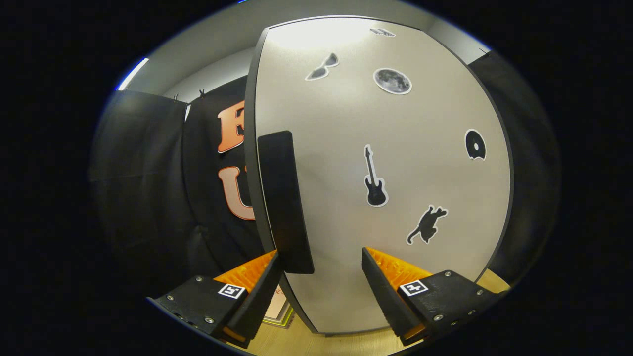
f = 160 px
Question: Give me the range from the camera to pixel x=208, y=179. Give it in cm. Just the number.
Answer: 78.8

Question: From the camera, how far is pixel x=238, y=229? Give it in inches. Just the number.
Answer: 31.8

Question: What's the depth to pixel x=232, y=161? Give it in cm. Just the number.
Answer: 76.8

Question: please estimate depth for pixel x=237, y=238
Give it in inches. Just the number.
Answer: 32.0

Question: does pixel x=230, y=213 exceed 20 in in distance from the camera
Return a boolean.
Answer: true

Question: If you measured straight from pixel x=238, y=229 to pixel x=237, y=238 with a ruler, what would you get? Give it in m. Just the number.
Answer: 0.068

